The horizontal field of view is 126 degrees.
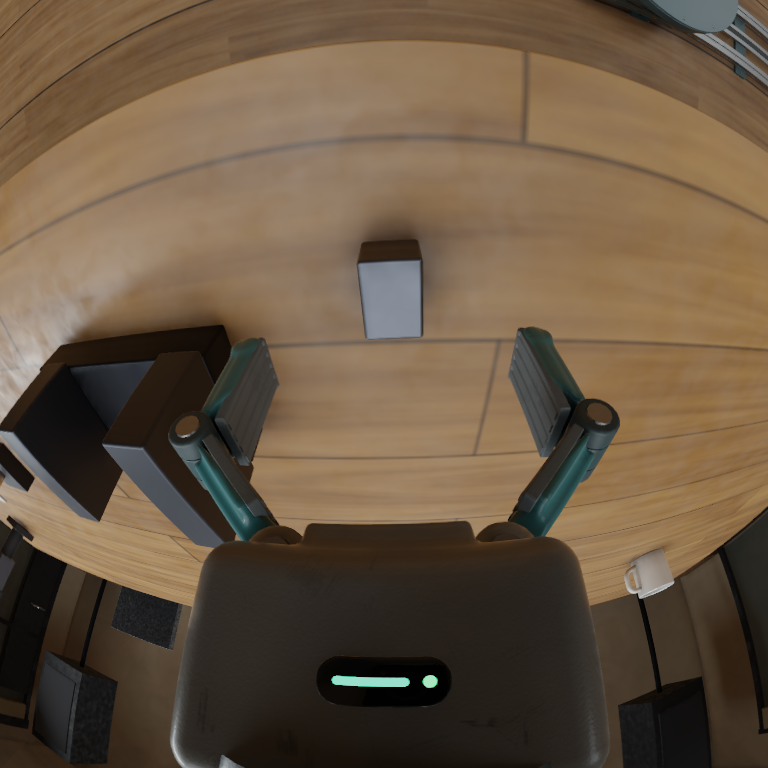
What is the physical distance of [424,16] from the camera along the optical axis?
48.0 cm

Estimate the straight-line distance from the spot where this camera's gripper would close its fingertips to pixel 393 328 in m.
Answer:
0.04

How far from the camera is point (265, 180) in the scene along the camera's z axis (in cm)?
14.8

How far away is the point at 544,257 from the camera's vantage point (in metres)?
0.17

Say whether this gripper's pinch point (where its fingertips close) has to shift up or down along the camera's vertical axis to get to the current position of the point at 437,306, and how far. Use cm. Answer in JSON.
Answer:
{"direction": "up", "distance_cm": 3.3}

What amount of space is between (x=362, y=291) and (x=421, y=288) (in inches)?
1.08

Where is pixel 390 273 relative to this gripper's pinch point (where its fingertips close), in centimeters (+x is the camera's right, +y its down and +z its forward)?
(0.0, -3.9, 1.7)

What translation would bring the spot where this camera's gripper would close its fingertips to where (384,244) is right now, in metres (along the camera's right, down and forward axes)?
(-0.003, -0.058, 0.029)

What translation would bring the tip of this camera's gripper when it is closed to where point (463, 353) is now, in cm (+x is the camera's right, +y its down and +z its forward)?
(4.8, -0.8, 8.4)

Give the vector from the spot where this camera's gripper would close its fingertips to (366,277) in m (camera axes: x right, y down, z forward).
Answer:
(-0.011, -0.037, 0.019)

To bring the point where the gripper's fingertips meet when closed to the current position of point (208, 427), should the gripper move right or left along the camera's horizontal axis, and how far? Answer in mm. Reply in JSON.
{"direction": "left", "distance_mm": 55}

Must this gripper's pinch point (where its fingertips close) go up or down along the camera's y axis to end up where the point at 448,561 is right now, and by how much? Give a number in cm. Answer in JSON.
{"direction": "down", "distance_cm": 4.0}

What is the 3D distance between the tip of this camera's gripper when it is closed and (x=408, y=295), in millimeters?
40

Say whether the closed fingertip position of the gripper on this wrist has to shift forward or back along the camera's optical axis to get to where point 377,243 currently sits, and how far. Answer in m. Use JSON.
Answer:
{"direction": "forward", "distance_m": 0.031}

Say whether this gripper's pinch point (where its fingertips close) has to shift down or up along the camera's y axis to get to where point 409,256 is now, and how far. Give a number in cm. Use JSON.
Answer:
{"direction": "up", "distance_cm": 4.6}

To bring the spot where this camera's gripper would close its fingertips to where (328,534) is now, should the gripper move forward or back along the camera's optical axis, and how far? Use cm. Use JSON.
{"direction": "back", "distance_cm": 7.5}

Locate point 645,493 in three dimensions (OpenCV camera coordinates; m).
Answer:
(0.349, 0.146, 0.361)

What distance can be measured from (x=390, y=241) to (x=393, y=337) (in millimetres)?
50

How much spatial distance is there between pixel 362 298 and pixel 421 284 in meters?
0.03

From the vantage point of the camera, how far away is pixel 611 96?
10.7 cm
